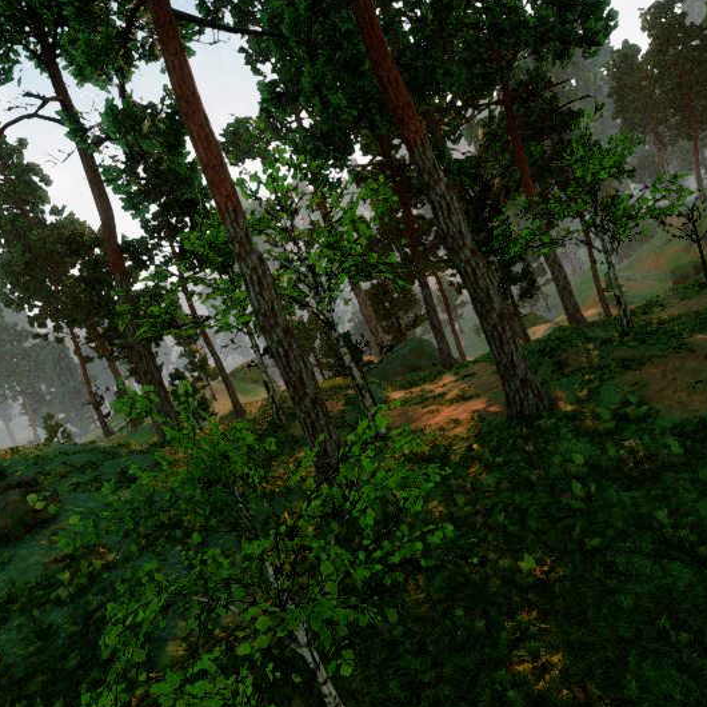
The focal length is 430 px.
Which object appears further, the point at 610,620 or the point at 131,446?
the point at 131,446

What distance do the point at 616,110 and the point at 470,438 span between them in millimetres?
90931

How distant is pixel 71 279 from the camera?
1997 inches

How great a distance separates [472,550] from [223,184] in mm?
10823

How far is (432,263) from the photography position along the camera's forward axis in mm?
51361

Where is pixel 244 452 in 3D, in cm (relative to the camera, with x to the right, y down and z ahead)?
(-463, 412, 1816)

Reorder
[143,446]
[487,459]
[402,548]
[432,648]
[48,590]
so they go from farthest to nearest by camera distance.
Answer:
[143,446], [487,459], [48,590], [432,648], [402,548]

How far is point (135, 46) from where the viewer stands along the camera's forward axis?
2362 centimetres

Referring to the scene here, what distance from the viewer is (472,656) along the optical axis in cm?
682

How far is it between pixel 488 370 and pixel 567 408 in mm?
9833

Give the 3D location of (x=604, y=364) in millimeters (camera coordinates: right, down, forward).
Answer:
(8022, 297, 14085)

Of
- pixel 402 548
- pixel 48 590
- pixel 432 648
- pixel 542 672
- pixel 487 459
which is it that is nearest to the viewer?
pixel 402 548

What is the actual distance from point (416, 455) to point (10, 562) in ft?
37.2

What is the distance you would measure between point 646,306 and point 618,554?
2744 cm

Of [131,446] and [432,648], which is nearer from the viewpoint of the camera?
[432,648]

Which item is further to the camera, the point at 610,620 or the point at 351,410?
the point at 351,410

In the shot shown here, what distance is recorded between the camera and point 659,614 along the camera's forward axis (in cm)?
635

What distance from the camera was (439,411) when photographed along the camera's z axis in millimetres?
17936

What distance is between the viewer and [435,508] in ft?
36.3

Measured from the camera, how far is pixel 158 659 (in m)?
8.50

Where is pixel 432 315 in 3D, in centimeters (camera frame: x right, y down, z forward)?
(520, -263, 2843)

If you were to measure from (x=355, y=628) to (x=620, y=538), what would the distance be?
16.3 feet

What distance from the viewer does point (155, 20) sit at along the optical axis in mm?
11161
